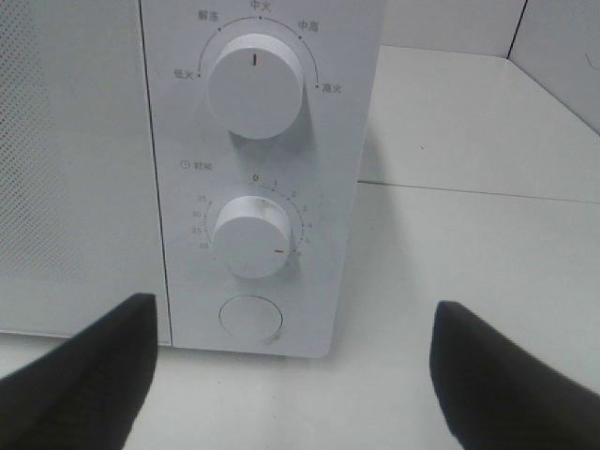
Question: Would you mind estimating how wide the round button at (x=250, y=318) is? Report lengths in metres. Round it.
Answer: My estimate is 0.03 meters.

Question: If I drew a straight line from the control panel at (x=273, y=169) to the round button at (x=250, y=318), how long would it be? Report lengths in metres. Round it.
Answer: Somewhere around 0.10 meters.

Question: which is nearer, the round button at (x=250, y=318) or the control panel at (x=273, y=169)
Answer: The control panel is the nearer one.

